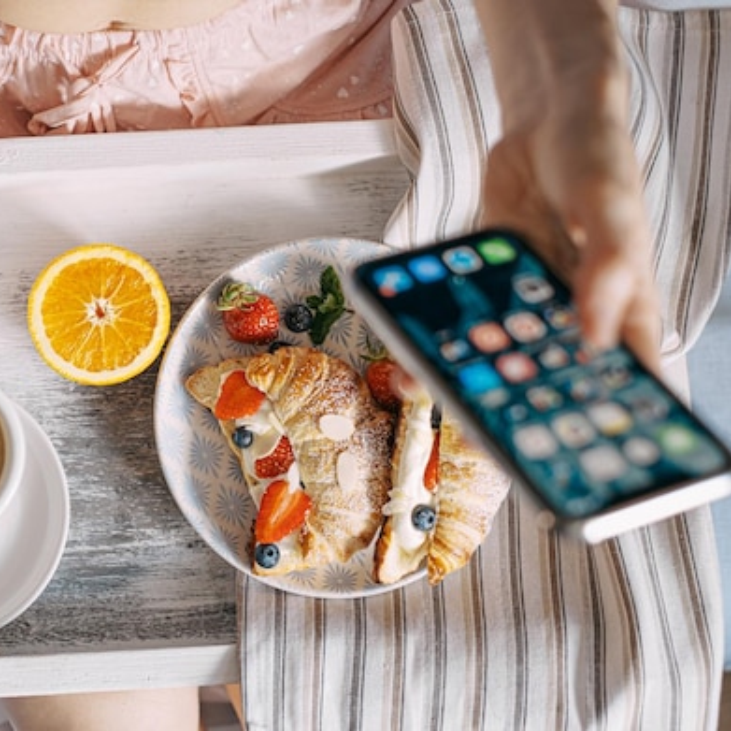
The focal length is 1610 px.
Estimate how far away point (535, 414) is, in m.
0.641
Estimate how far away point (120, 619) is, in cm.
83.7
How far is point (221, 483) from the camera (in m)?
0.838
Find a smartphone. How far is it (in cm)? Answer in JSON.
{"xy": [541, 384], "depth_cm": 64.8}
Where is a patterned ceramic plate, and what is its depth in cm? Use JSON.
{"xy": [204, 438], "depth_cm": 84.1}
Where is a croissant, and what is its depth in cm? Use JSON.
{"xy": [318, 453], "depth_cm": 81.4}
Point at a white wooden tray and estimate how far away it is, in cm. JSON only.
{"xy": [98, 436], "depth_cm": 84.9}
